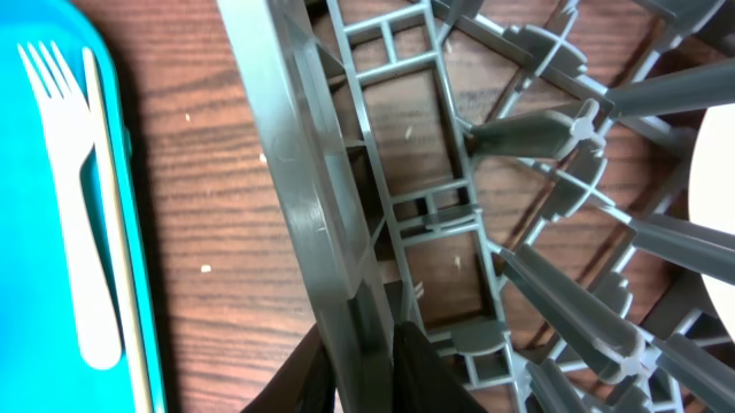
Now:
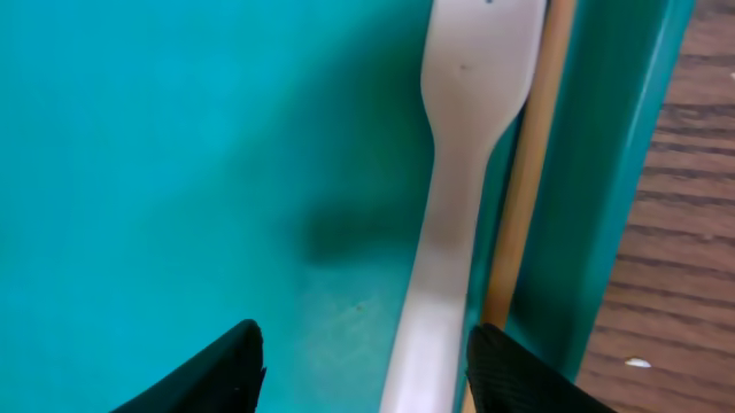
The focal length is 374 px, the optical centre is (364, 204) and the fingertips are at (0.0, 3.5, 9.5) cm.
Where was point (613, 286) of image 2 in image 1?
[180, 228]
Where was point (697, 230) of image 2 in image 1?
[202, 190]
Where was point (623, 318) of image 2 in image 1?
[191, 245]
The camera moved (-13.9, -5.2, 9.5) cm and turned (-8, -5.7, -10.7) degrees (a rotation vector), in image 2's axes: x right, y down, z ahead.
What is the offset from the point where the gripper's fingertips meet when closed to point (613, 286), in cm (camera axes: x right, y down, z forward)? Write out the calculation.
Same point in image 1: (180, 228)
Lens distortion: small
Without the rotation = (180, 228) rotated by (8, 5.7, 10.7) degrees = (227, 146)
Disparity in x = 227 - 613 = -386 px
Pixels from centre = 227 - 364 = -137 px
Depth = (focal length * move right - pixels from centre * move ahead) / disparity = (374 * (-13.9) - (-137) * 9.5) / (-386) = (-5198.6 - (-1301.5)) / (-386) = -3897.1 / (-386) = 10.1 cm
Right of the camera = (x - centre x) * depth / focal length = (613 - 364) * 10.1 / 374 = 6.7 cm
Down from the camera = (y - centre y) * depth / focal length = (286 - 204) * 10.1 / 374 = 2.2 cm
From the fingertips = (right, down, depth) - fingertips = (6.7, 2.2, 10.1) - (0.0, 3.5, 9.5) = (6.7, -1.3, 0.6) cm
Between the fingers? no
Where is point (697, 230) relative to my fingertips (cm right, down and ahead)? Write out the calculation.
Same point in image 1: (202, 190)
Lens distortion: small
Without the rotation = (202, 190) rotated by (8, 5.7, 10.7) degrees = (252, 113)
Disparity in x = 252 - 697 = -445 px
Pixels from centre = 252 - 364 = -112 px
Depth = (focal length * move right - pixels from centre * move ahead) / disparity = (374 * (-13.9) - (-112) * 9.5) / (-445) = (-5198.6 - (-1064)) / (-445) = -4134.6 / (-445) = 9.3 cm
Right of the camera = (x - centre x) * depth / focal length = (697 - 364) * 9.3 / 374 = 8.3 cm
Down from the camera = (y - centre y) * depth / focal length = (230 - 204) * 9.3 / 374 = 0.6 cm
From the fingertips = (right, down, depth) - fingertips = (8.3, 0.6, 9.3) - (0.0, 3.5, 9.5) = (8.3, -2.9, -0.2) cm
Between the fingers? no
